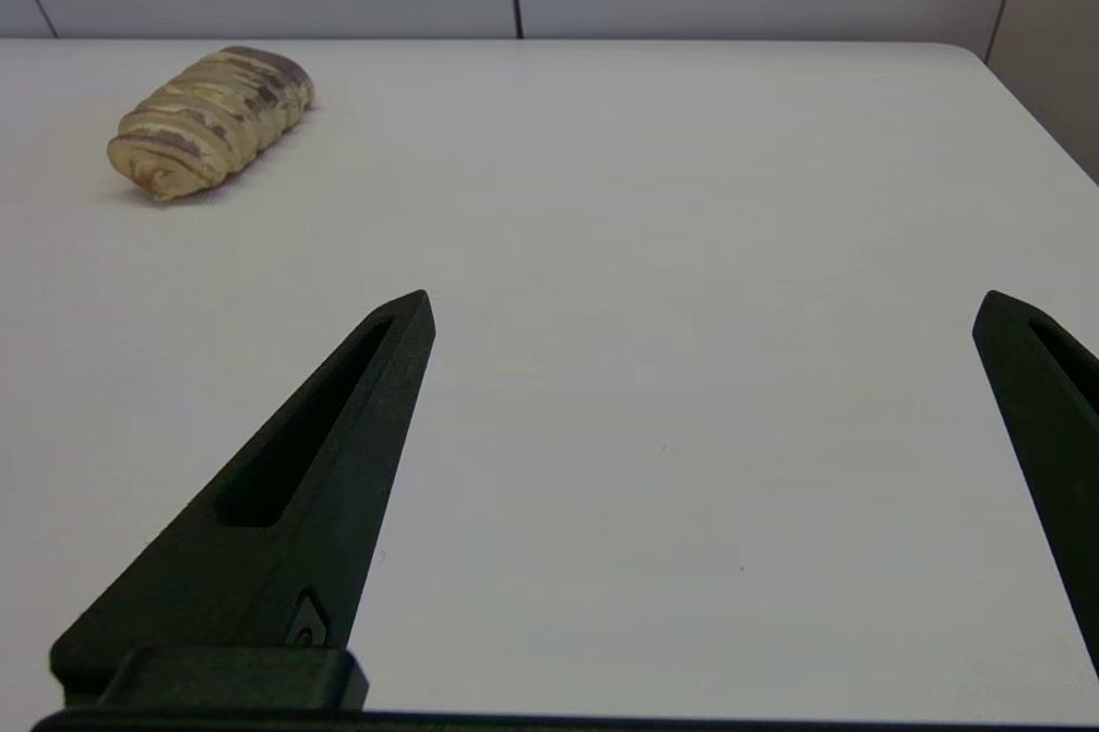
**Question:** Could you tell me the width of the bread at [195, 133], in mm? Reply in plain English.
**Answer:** The physical width of the bread at [195, 133] comes out to 64 mm.

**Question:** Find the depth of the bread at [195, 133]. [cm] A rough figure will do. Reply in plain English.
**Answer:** From the lens, the bread at [195, 133] is about 40 cm away.

